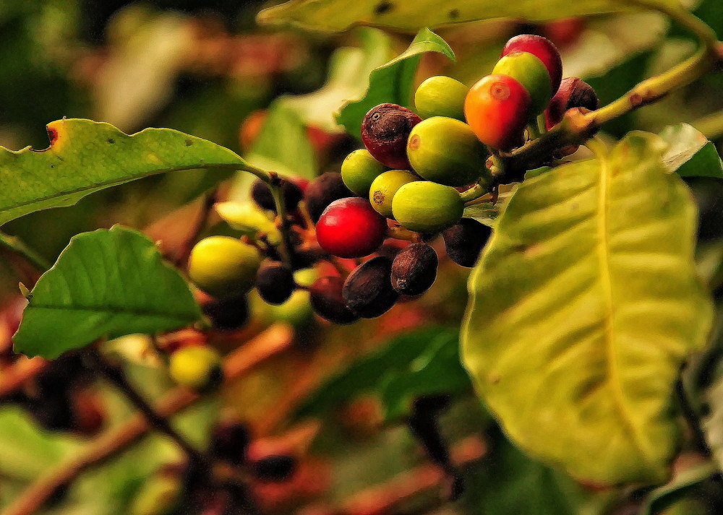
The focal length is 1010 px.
The real-world width of the green leaf at column 591, row 315 is close to 4.1 centimetres.
Edge to edge, the ripe red cherry at column 497, row 110 spans 1.2 centimetres.
The ripe red cherry at column 497, row 110 and the green leaf at column 591, row 315 are 4.0 centimetres apart.
A gripper closing on the unripe green cherry at column 446, row 152 needs an opening of about 1.3 centimetres.
